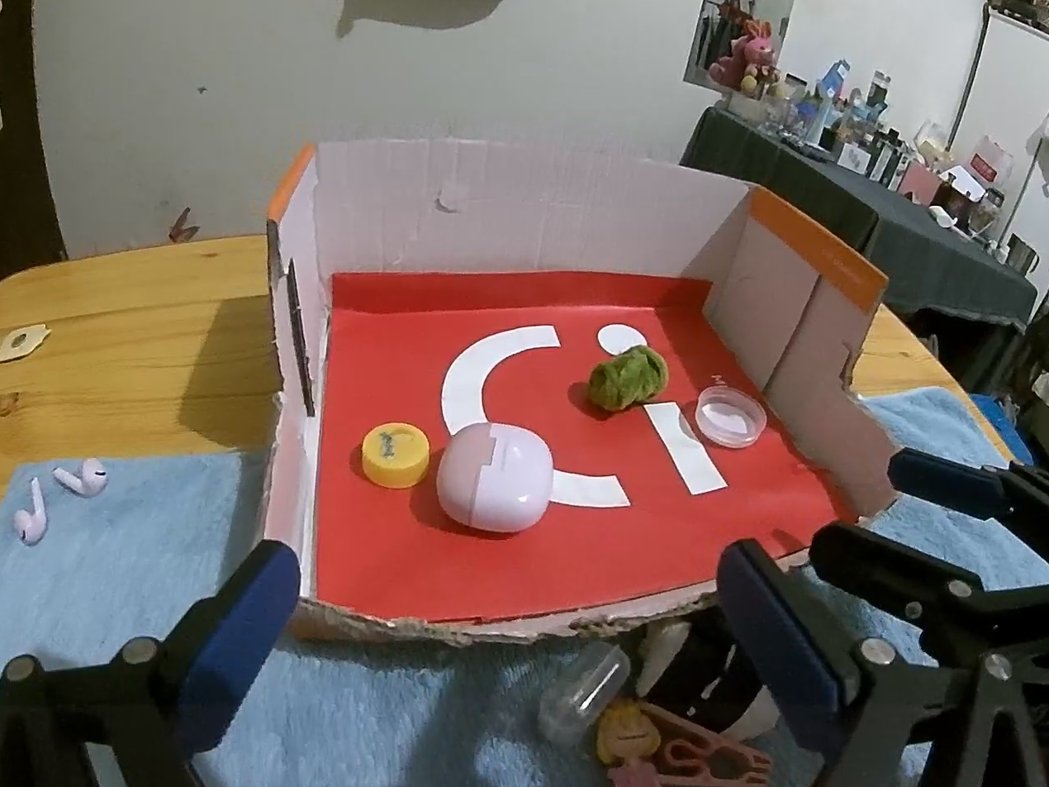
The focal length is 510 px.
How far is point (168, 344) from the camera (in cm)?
27.0
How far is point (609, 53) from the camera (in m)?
1.040
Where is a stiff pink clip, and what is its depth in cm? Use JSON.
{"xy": [705, 764], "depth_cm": 13.3}
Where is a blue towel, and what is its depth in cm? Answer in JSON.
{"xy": [119, 569], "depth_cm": 15.9}
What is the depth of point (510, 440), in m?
0.207
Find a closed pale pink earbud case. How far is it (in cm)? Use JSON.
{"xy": [496, 476], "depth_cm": 19.2}
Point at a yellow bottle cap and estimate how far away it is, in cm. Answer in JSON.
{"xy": [396, 455], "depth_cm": 21.0}
